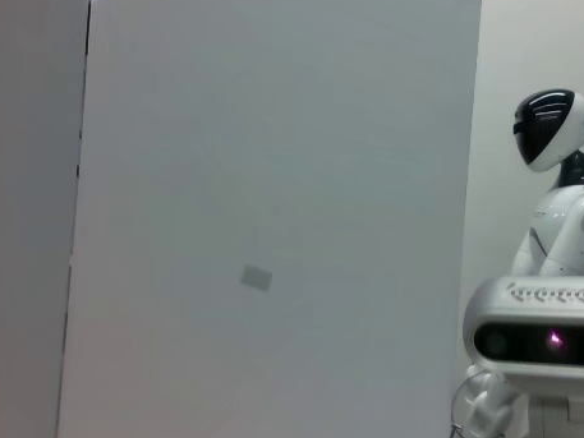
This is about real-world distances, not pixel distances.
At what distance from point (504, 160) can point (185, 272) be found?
212.5 centimetres

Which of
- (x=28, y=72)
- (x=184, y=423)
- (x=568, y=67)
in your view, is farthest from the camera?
(x=568, y=67)

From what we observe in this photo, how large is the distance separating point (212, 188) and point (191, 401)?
22.8 cm

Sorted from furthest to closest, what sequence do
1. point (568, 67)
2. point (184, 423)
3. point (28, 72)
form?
point (568, 67)
point (184, 423)
point (28, 72)

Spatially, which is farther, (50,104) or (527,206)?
(527,206)

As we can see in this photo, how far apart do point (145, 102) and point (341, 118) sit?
0.693 ft

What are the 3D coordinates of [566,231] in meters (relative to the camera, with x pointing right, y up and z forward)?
(0.684, -0.031, 1.985)

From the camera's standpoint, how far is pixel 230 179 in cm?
82.0

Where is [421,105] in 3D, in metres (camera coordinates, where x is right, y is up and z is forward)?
(0.131, 0.116, 0.796)

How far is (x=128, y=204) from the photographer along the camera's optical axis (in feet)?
2.731

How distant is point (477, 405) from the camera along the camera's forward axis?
204.7cm

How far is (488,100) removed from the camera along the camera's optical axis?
2754 mm

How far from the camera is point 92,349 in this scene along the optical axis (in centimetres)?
84.0

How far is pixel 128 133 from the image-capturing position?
2.724 ft

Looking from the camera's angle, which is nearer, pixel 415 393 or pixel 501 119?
pixel 415 393

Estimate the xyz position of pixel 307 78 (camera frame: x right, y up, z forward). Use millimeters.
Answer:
(16, 147, 808)

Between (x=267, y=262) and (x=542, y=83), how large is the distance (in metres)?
2.167

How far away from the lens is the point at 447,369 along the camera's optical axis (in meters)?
0.799

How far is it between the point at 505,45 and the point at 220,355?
2.211 meters

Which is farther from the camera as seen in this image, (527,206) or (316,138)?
(527,206)

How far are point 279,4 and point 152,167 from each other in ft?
0.716

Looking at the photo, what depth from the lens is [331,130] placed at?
0.807 meters

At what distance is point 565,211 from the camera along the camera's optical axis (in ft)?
6.716
